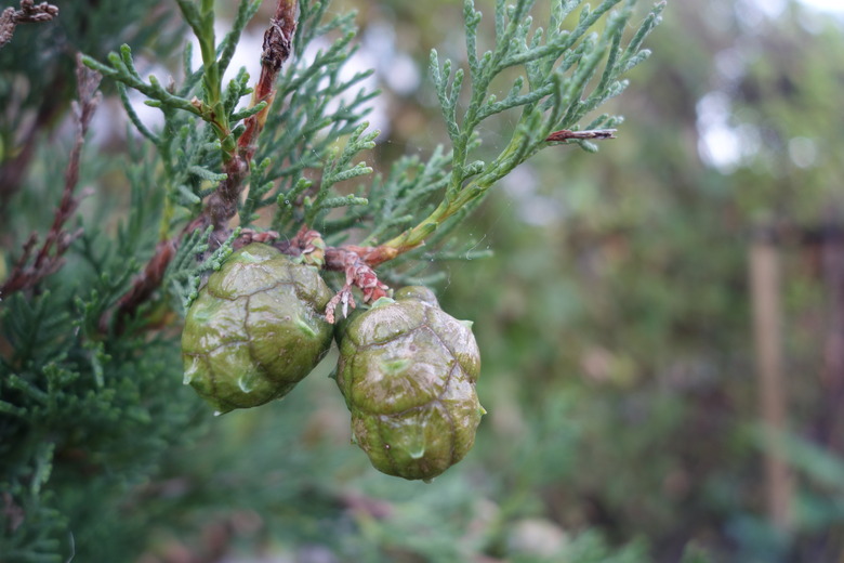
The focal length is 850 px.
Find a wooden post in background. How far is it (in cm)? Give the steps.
Position in the image: (769, 371)
Edges: (761, 231), (780, 527)
Apparent span = sqrt((780 - 761)**2 + (527 - 231)**2) = 297 px
Real span ~ 80.0 cm
Depth = focal length * real span / apparent span = 850 * 80.0 / 297 = 229.0 cm
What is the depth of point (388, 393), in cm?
47.3
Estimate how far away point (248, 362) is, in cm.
47.9
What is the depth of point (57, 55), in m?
0.77
